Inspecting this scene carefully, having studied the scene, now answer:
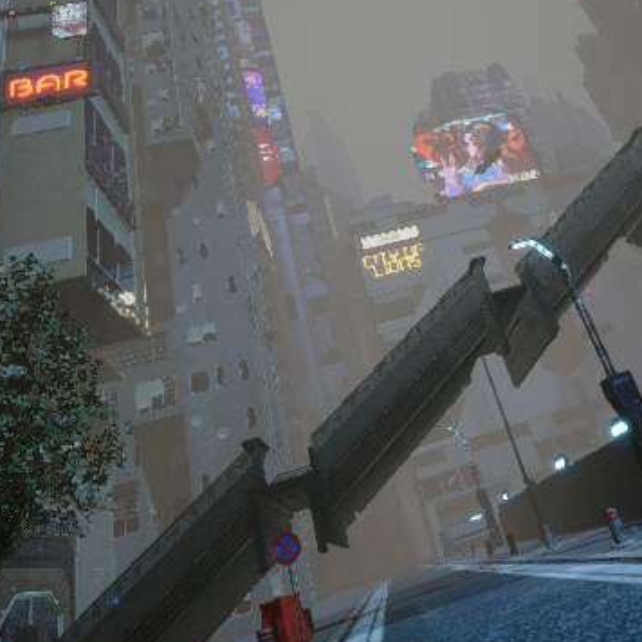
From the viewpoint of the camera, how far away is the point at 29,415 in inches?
439

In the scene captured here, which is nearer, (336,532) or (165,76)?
(336,532)

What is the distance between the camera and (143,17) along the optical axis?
1828 inches

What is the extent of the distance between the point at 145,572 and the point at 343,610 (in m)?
9.50

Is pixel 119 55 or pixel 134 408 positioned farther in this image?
pixel 134 408

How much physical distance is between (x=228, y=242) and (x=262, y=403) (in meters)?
11.6

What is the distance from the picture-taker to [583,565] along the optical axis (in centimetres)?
962

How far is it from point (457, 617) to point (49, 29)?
2780cm

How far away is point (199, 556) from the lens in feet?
46.6

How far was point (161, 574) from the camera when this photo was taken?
14247 millimetres

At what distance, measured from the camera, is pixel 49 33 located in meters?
25.8

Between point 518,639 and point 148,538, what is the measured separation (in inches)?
1358

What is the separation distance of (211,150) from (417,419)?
34.8 m

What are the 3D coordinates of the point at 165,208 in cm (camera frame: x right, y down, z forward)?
(-1066, -839, 4285)

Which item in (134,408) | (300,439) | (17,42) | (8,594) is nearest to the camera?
(8,594)

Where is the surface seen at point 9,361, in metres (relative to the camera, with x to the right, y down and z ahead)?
(-6.12, 0.64, 13.34)

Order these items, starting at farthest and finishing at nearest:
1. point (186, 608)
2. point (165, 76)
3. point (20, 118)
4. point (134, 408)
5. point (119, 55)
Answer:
point (165, 76) → point (134, 408) → point (119, 55) → point (20, 118) → point (186, 608)

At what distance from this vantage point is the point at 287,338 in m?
76.8

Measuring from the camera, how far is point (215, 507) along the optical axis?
14.6 metres

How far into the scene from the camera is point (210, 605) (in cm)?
1540

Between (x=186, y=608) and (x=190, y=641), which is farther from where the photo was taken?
(x=190, y=641)

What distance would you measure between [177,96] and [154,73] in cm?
370

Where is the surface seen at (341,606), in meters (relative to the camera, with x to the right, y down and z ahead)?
(1.17, 10.97, 24.99)
